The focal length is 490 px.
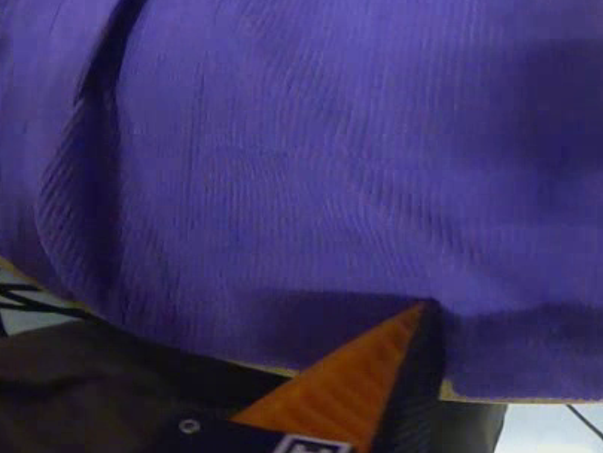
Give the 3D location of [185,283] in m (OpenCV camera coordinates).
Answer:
(-0.047, 0.026, 0.185)

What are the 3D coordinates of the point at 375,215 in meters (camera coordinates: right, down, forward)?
(0.023, -0.004, 0.146)

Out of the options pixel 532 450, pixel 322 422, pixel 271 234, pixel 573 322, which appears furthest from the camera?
pixel 532 450

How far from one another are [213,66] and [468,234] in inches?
4.58

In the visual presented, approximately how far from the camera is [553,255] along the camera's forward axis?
0.402ft

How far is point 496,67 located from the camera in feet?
0.42

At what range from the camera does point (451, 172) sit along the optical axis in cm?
13.4

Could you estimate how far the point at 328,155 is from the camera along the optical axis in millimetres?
152

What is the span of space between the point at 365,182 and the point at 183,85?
0.09m

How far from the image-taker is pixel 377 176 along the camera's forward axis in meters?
0.14

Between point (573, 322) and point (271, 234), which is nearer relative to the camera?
point (573, 322)

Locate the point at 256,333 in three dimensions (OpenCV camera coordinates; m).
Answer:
(-0.019, 0.043, 0.172)

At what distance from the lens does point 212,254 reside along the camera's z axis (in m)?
0.18

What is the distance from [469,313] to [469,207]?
0.04 meters

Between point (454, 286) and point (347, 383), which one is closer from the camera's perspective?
point (347, 383)

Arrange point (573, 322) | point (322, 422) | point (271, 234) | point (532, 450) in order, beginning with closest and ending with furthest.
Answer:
point (322, 422) < point (573, 322) < point (271, 234) < point (532, 450)

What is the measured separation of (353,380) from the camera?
0.12m

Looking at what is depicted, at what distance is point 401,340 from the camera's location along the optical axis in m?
0.13

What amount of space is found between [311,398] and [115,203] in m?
0.13

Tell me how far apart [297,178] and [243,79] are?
46mm

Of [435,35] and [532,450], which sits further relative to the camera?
[532,450]

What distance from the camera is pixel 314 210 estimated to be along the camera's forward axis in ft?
0.51
